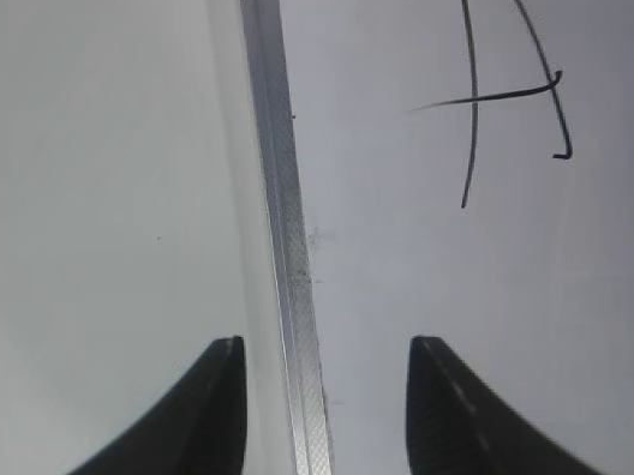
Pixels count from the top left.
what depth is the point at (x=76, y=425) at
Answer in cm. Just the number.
30.5
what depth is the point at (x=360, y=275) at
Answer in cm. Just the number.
30.6
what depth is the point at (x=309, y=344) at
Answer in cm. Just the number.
30.9
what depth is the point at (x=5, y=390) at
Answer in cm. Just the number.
30.0
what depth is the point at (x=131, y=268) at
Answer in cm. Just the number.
29.5
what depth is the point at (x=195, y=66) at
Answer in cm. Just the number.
28.5
